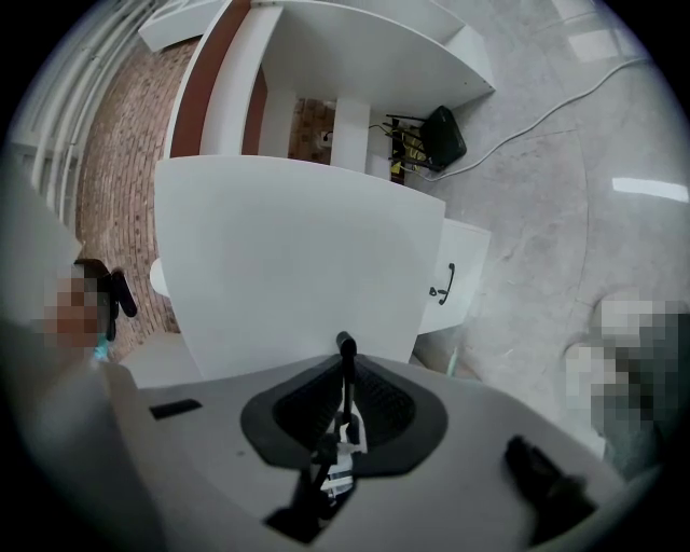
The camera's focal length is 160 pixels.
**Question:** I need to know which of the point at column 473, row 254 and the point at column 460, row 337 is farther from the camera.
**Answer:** the point at column 460, row 337

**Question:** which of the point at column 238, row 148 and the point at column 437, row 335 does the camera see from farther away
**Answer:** the point at column 437, row 335

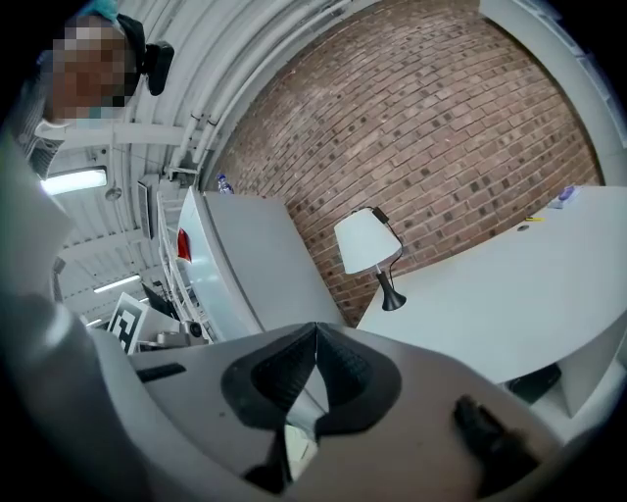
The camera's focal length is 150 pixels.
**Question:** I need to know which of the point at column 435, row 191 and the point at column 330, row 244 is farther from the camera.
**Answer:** the point at column 330, row 244

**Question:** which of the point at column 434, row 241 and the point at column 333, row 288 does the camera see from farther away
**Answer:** the point at column 333, row 288

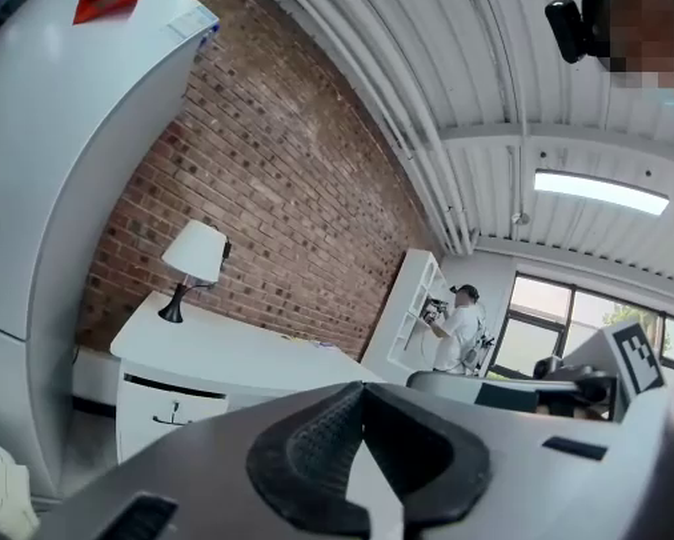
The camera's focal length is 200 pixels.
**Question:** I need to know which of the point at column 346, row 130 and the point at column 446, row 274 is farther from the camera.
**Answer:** the point at column 446, row 274

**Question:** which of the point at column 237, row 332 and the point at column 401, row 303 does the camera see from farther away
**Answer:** the point at column 401, row 303

